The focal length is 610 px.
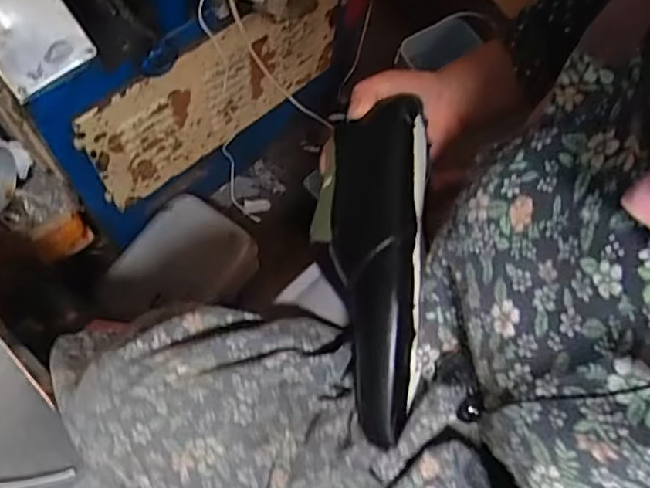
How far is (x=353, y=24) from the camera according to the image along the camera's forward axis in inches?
70.43

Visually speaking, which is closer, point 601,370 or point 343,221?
point 601,370

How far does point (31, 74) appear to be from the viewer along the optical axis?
2.745 feet

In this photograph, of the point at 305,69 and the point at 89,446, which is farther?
the point at 305,69

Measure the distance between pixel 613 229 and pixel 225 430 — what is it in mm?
306

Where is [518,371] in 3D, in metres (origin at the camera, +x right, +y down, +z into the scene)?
(0.101, 0.066, 0.318)

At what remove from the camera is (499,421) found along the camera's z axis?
1.075 ft

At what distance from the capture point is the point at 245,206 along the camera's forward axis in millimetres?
1521

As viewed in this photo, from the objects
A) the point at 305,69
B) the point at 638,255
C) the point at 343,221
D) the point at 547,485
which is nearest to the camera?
the point at 638,255

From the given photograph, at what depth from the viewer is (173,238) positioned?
1.26 meters

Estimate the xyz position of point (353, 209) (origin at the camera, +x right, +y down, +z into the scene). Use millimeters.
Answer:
(22, -27, 484)

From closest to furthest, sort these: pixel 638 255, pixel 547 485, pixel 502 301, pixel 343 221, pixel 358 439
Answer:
pixel 638 255, pixel 547 485, pixel 502 301, pixel 358 439, pixel 343 221

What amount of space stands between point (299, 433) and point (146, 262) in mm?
871

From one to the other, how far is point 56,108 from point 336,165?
1.889ft

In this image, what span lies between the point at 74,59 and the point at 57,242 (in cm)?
37.5

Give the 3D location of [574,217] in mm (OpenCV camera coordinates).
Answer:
(117, -12, 285)

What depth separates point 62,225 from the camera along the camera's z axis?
3.567 ft

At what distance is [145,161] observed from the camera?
1.13 m

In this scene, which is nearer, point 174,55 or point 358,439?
point 358,439

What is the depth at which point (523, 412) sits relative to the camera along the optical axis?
1.005ft

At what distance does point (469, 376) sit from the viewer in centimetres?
41.1

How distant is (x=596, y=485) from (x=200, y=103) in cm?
99.7

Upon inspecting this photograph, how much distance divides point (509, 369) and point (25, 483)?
430 millimetres
